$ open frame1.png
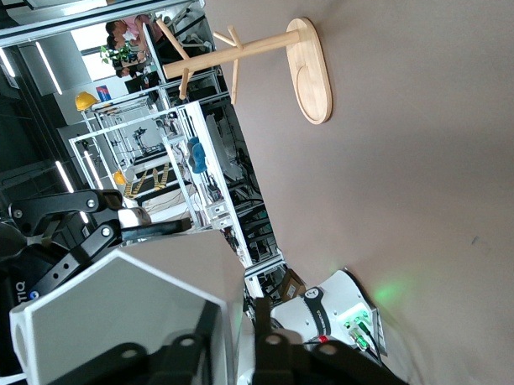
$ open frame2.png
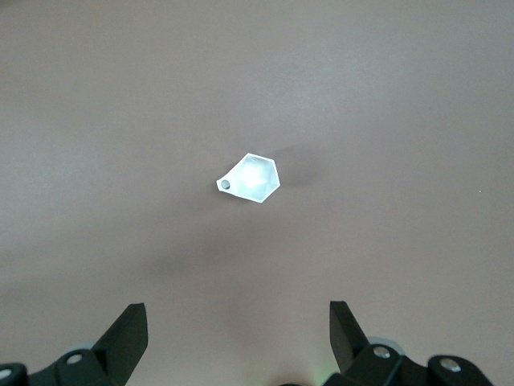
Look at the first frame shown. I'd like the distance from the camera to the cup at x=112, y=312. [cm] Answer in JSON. {"value_cm": 16.9}
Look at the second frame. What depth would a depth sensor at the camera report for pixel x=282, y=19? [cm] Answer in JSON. {"value_cm": 56.9}
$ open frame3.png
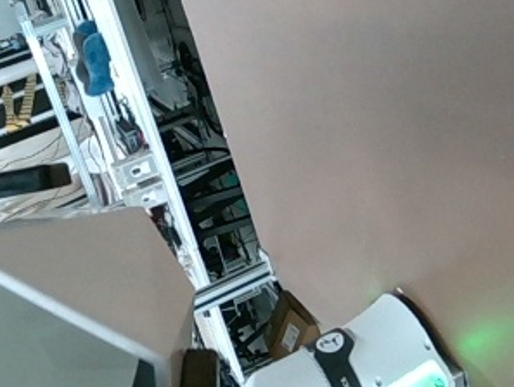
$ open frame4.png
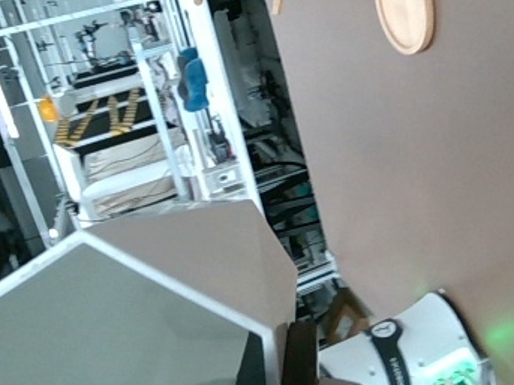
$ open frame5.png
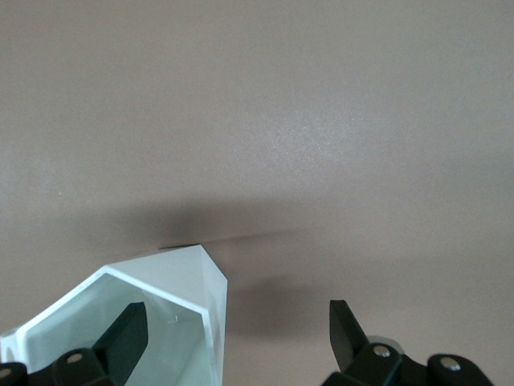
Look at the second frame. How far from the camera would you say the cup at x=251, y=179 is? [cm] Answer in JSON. {"value_cm": 61.5}
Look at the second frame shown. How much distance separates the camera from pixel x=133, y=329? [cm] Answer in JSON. {"value_cm": 13.8}
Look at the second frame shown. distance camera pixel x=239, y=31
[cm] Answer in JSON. {"value_cm": 57.7}
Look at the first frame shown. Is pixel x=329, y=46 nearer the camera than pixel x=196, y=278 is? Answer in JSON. {"value": false}
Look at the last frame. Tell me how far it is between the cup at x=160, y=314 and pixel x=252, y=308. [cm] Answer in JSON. {"value_cm": 6.8}
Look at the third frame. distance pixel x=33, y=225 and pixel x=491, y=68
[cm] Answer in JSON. {"value_cm": 50.5}
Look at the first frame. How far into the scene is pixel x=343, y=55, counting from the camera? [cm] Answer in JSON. {"value_cm": 59.7}
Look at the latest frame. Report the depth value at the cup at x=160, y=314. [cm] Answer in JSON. {"value_cm": 22.6}
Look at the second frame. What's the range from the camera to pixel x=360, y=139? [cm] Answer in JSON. {"value_cm": 60.8}
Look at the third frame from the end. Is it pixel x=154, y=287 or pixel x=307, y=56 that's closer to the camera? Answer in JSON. {"value": "pixel x=154, y=287"}
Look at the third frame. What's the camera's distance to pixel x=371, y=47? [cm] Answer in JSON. {"value_cm": 76.3}
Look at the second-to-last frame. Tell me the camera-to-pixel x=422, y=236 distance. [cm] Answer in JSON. {"value_cm": 102.2}
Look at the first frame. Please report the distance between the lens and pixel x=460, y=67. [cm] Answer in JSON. {"value_cm": 39.1}
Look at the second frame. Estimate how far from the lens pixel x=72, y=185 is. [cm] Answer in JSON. {"value_cm": 65.1}
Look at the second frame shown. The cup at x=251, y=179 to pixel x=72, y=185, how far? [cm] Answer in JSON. {"value_cm": 38.1}
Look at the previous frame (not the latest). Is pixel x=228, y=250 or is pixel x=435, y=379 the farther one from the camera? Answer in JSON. {"value": "pixel x=435, y=379"}
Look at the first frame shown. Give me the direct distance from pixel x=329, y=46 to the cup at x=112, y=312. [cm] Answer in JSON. {"value_cm": 61.3}
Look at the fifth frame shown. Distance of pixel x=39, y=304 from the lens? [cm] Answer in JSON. {"value_cm": 22.6}
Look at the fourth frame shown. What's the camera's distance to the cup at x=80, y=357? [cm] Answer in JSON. {"value_cm": 17.6}
